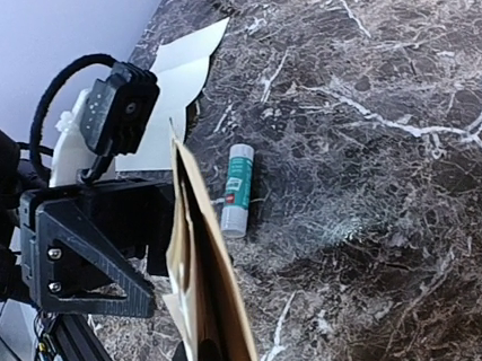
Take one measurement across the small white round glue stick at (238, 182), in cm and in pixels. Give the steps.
Real size ≈ 9.1 cm
Opposite edges: (232, 237), (243, 144)
Size in pixels = √((243 - 232)² + (237 - 144)²) = 94 px
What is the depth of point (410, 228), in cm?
23.4
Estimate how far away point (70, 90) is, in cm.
79.2
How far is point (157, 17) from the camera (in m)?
0.798
